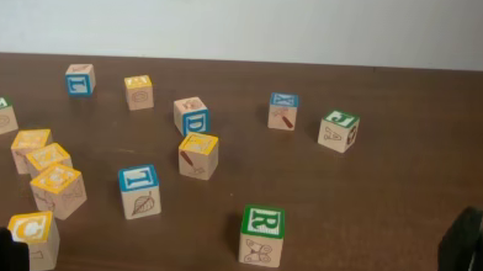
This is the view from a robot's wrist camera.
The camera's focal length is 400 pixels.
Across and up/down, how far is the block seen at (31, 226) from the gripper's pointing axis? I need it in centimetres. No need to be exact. 13 cm left / 13 cm down
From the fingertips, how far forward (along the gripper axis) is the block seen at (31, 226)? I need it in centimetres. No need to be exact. Around 15 cm
